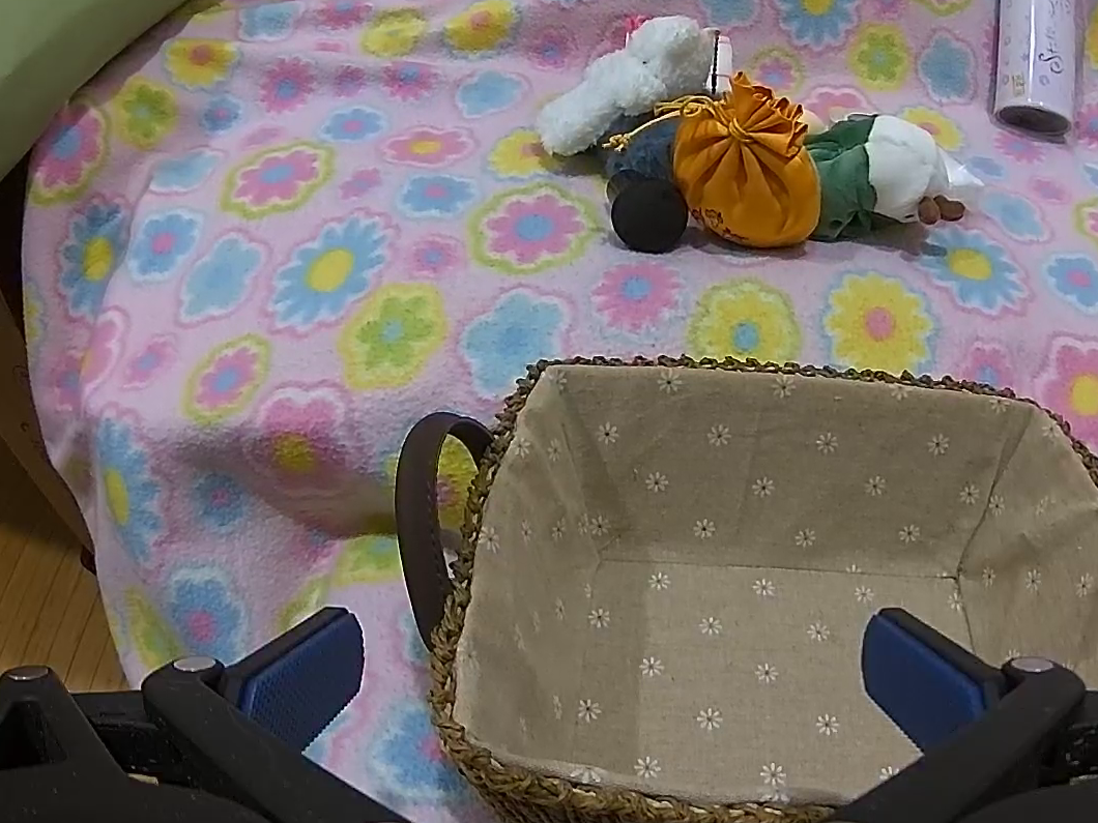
- how far away is the basket at (x=688, y=538) from the black ball at (x=647, y=211)
Report lengths in cm.
- Roughly 15.7 cm
- Can you tell whether the black ball is broader than 7.5 cm? True or false?
- False
